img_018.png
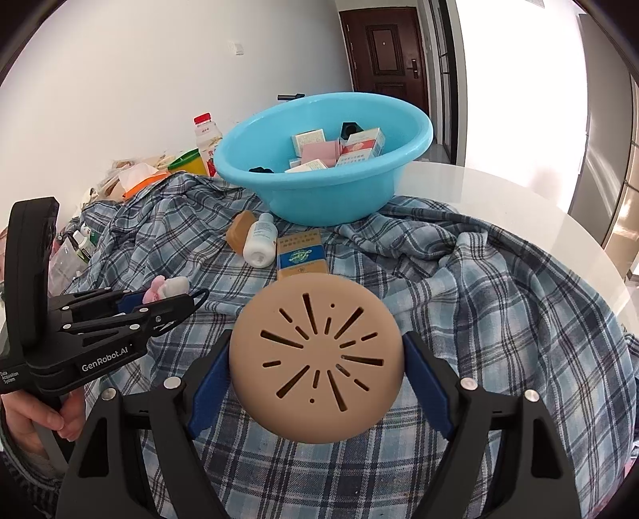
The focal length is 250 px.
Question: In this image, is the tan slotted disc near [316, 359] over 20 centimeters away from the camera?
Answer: No

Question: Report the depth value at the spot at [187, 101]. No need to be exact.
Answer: 80 centimeters

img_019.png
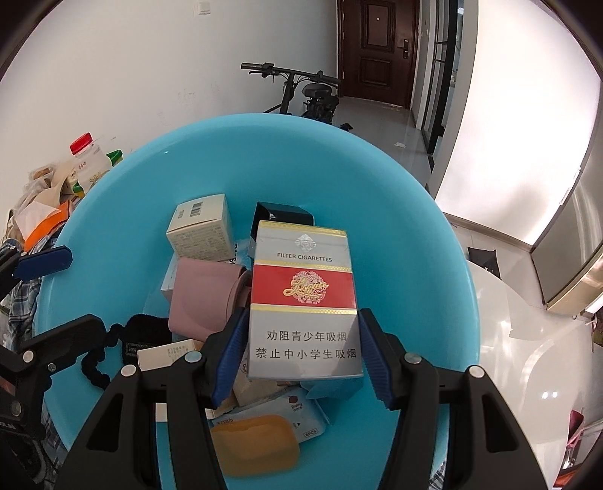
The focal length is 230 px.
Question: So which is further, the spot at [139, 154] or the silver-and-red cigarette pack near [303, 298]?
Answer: The spot at [139, 154]

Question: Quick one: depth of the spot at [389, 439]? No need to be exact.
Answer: 8 centimeters

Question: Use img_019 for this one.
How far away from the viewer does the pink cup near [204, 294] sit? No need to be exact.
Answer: 15 centimeters

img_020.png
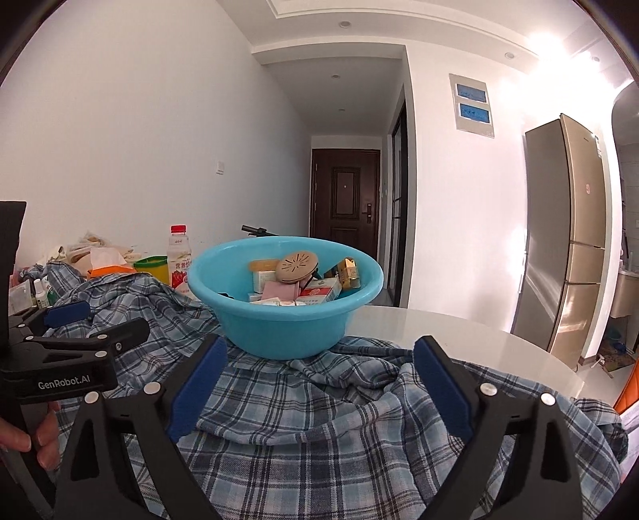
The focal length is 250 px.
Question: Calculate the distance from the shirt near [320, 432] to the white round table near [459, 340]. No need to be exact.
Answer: 35 centimeters

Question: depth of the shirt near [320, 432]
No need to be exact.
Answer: 18 centimeters

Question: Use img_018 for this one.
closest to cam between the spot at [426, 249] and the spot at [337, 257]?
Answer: The spot at [426, 249]

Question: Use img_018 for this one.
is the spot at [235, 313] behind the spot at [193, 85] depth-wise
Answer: No

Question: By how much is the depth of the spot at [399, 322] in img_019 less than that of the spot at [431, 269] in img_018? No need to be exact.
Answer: 12 centimeters

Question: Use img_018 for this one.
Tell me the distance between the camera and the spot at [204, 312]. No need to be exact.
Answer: 26 centimeters

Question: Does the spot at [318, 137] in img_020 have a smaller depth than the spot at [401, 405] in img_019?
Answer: No

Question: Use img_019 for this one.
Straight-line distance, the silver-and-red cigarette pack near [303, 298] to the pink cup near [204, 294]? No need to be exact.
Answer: 8 centimeters

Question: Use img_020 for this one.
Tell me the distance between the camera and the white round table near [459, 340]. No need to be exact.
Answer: 40 centimeters

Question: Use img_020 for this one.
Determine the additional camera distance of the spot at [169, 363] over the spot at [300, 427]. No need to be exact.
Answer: 7 centimeters

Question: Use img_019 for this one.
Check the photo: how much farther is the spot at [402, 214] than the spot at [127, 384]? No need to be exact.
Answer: 7 centimeters

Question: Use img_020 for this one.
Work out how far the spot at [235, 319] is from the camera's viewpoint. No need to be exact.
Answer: 30 centimeters

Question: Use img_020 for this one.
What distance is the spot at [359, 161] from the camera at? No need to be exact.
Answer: 400 centimeters

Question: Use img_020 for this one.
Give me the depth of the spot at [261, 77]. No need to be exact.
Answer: 167 centimeters

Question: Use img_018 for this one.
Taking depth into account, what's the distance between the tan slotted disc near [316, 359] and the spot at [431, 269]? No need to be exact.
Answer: 19 centimeters

